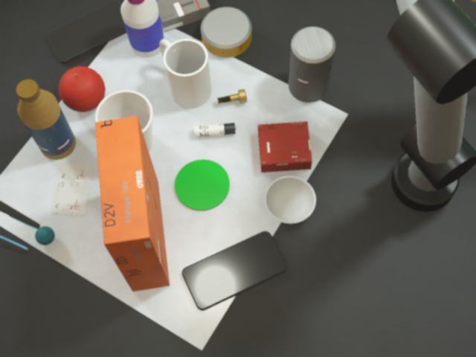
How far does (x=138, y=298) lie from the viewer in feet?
3.34

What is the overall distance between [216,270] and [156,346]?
0.14 meters

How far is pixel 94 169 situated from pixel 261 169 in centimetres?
26.4

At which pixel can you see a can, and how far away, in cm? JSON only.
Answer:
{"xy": [311, 64], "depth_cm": 104.2}

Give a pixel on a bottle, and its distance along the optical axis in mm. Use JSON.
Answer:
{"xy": [44, 120], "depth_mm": 1011}

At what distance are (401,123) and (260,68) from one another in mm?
250

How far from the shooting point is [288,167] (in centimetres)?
108.5

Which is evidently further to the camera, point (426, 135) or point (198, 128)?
point (198, 128)

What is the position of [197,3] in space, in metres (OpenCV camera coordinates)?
(-0.069, -0.300, 1.202)

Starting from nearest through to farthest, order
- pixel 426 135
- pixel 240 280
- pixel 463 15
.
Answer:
pixel 463 15 → pixel 426 135 → pixel 240 280

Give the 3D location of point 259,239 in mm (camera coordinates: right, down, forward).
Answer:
(31, 90, 1042)

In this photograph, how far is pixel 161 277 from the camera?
38.66 inches

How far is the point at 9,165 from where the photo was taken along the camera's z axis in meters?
1.11

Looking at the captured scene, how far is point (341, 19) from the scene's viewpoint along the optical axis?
1214 mm

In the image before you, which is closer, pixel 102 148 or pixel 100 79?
pixel 102 148

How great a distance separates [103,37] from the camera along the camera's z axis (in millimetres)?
1202

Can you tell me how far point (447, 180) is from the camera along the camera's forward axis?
96.9 cm

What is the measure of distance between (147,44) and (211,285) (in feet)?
1.37

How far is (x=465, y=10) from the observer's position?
1.22 meters
